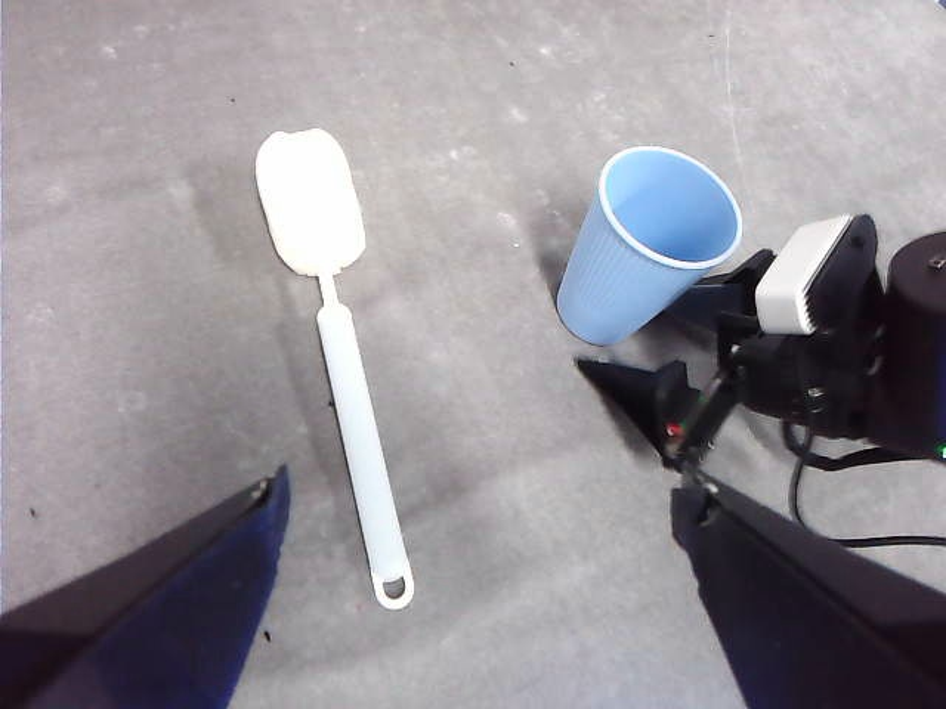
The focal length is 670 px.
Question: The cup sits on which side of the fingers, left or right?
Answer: Right

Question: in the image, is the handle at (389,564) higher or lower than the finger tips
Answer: Lower

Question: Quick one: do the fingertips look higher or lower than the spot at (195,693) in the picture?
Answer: Higher

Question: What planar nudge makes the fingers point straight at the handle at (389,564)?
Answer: 5 centimeters left, 14 centimeters down

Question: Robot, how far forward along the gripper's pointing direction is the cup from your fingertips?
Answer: 30 centimeters

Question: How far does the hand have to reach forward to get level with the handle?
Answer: 16 centimeters

